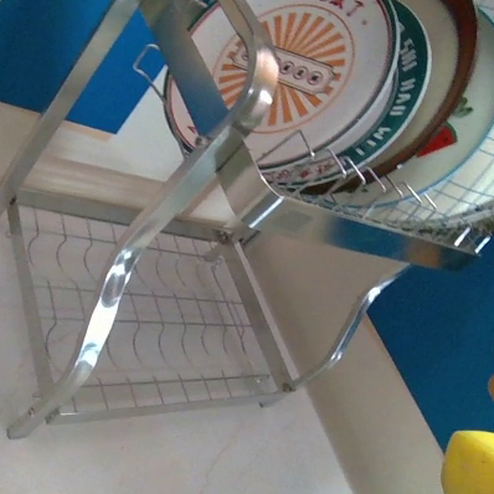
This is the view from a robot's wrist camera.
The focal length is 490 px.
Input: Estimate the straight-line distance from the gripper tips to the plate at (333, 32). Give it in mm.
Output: Looks like 357 mm.
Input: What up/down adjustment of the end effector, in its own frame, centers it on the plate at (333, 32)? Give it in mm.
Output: Go 80 mm up.
